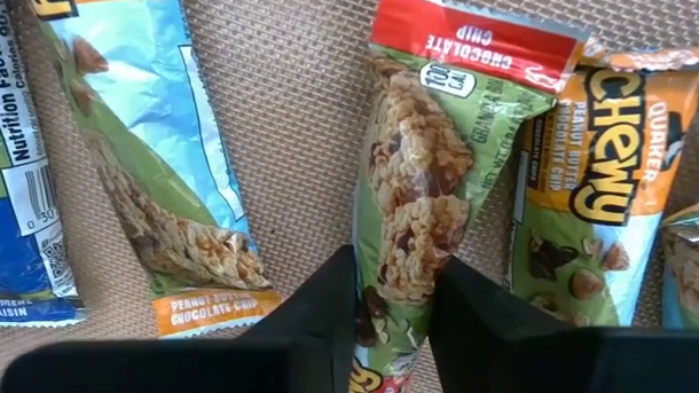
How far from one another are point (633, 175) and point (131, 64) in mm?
111

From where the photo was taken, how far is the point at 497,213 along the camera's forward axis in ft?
0.347

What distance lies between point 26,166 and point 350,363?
0.327 feet

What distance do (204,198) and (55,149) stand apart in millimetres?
52

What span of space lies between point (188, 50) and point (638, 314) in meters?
0.144

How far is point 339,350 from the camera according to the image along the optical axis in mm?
67

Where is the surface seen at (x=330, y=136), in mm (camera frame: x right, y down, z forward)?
(-5, -16, 101)

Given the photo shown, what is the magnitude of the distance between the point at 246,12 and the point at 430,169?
2.33 inches

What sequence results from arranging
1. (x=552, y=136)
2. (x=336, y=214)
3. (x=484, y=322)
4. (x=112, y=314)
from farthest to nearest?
(x=112, y=314) → (x=336, y=214) → (x=552, y=136) → (x=484, y=322)

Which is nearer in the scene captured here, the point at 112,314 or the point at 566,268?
the point at 566,268

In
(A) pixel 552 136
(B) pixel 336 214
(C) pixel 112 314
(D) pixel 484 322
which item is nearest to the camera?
(D) pixel 484 322

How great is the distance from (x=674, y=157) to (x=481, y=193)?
0.042 meters

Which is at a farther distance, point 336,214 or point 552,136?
point 336,214

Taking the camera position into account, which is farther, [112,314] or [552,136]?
[112,314]

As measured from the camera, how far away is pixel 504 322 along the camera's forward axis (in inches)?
2.41

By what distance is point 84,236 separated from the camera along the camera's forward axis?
0.118m

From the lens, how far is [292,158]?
0.104m

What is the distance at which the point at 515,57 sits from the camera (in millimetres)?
77

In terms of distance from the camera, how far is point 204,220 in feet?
0.312

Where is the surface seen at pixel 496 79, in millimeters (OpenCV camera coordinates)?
(31, -25, 78)

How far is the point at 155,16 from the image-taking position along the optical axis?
0.079m

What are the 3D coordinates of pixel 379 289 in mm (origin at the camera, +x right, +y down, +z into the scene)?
(7, 22, 89)

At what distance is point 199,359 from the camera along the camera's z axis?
0.114ft
